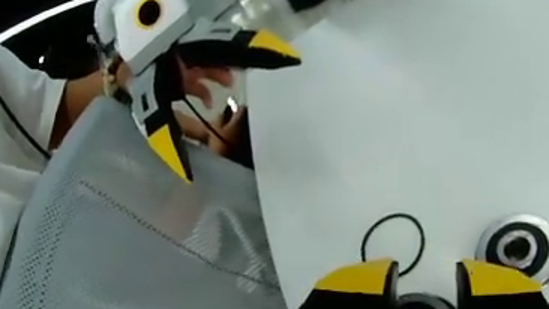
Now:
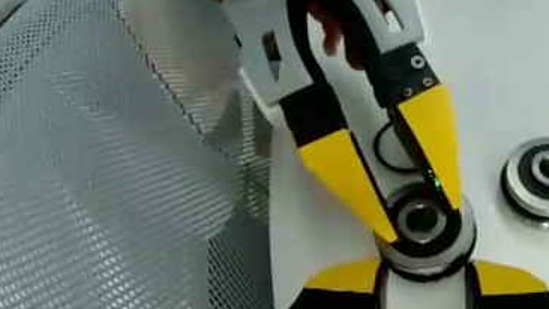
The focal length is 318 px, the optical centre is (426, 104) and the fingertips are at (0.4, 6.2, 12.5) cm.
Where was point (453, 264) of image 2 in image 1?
out of view
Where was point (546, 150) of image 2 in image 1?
[508, 233]
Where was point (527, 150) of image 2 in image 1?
[491, 237]
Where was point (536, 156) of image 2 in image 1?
[499, 243]
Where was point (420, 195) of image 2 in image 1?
out of view
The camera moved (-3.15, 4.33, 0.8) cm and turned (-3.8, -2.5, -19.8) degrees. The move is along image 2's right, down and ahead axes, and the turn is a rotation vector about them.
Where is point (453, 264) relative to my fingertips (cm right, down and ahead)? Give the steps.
Same point in image 1: out of view, so can't triangulate
Depth by eye ~ 11.4 cm
Right of the camera ~ 1.1 cm
Down from the camera ~ 6.3 cm
From the fingertips = (right, down, depth) - fingertips = (1.1, 6.3, 11.4) - (0.4, 6.2, 12.5) = (0.7, 0.1, -1.1) cm
Between the fingers? yes
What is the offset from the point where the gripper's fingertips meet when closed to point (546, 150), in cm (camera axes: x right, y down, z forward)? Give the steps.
Same point in image 1: (508, 233)
Lens distortion: too large to triangulate
Depth by eye ~ 13.9 cm
Right of the camera ~ 5.6 cm
Down from the camera ~ 2.1 cm
From the fingertips = (right, down, depth) - fingertips = (5.6, 2.1, 13.9) - (0.4, 6.2, 12.5) = (5.2, -4.1, 1.4) cm
Between the fingers? no
